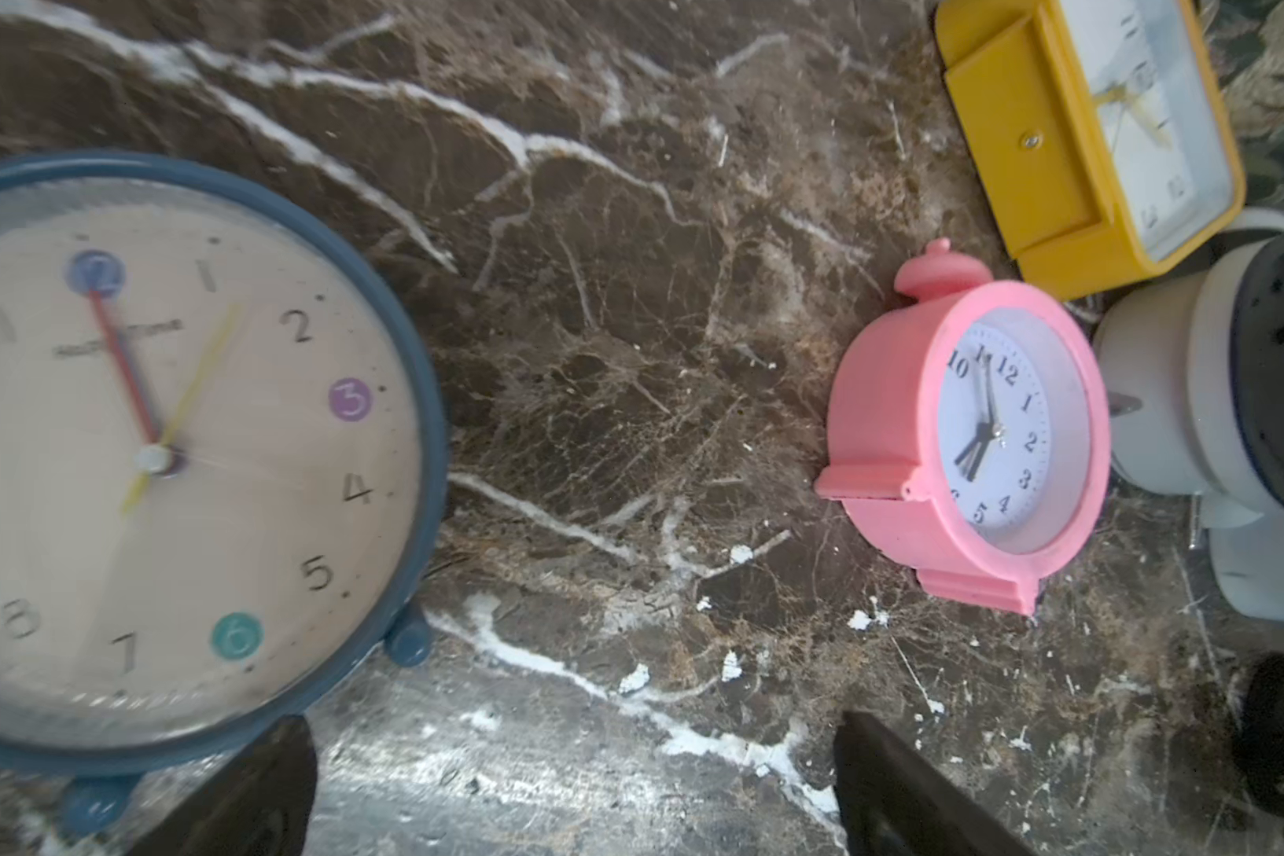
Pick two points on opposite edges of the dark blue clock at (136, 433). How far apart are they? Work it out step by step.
Physical size ≈ 12.3 cm
Endpoints: (136, 155), (136, 778)
Size in pixels = 778 − 155 = 623 px
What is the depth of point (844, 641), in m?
0.214
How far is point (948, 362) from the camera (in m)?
0.201
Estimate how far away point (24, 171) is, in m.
0.108
